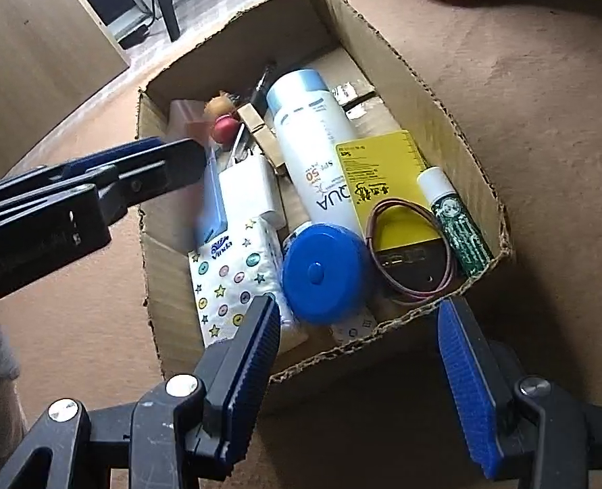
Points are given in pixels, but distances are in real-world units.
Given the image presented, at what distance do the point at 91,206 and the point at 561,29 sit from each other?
1.020ft

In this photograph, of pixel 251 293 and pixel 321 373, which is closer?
pixel 321 373

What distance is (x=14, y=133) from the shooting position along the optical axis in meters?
0.530

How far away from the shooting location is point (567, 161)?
19.8 cm

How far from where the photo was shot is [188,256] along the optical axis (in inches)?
10.25

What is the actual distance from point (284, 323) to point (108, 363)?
181mm

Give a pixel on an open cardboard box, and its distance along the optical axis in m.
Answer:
(457, 136), 0.168 m

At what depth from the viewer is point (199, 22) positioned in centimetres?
46.1

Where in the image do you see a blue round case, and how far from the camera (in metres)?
(325, 271), 0.197 metres

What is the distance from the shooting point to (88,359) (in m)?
0.307

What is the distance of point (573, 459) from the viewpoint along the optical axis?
0.174ft

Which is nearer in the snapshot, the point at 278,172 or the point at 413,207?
the point at 413,207

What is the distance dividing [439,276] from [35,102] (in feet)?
1.960

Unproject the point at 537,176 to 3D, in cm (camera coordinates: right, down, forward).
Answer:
(13.2, -3.6, 20.5)

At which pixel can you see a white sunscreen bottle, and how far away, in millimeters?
(315, 150), 235 millimeters

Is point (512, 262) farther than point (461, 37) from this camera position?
No

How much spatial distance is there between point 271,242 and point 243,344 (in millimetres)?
137

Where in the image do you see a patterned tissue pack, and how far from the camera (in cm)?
[234,271], 22.4 cm

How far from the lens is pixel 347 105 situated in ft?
0.914

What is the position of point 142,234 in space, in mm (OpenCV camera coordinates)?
(-92, -4, 231)

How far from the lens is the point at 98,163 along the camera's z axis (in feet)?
0.569
